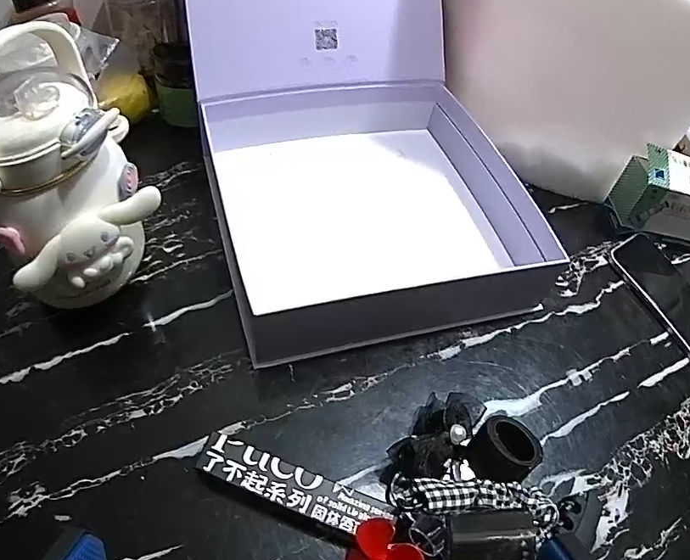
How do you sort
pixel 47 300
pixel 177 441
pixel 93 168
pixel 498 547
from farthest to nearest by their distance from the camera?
pixel 47 300 → pixel 177 441 → pixel 93 168 → pixel 498 547

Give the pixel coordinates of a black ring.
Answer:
(507, 446)

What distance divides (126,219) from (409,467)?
0.22 m

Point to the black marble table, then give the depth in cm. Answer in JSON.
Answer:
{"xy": [148, 455], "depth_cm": 28.7}

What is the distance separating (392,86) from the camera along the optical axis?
1.495ft

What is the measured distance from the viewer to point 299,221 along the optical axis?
1.344 feet

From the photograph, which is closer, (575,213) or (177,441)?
(177,441)

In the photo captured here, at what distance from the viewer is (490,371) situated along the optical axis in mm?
350

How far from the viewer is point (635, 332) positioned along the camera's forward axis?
391 mm

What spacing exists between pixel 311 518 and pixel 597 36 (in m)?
0.41

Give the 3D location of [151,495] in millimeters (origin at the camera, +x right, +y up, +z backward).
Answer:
(-114, -123, -272)

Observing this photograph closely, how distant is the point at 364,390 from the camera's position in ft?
1.08

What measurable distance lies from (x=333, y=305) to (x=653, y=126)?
0.34m

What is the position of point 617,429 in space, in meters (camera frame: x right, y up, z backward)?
(0.202, -0.100, -0.334)

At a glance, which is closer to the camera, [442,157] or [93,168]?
[93,168]

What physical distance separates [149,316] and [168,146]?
193 millimetres

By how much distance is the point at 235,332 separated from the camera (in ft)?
1.14

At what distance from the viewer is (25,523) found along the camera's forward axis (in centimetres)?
24.8

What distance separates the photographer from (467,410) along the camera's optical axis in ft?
0.99

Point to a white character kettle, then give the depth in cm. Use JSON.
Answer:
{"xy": [64, 192], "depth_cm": 26.1}

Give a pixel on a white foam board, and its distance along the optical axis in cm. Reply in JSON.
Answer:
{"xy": [573, 64], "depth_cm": 38.9}
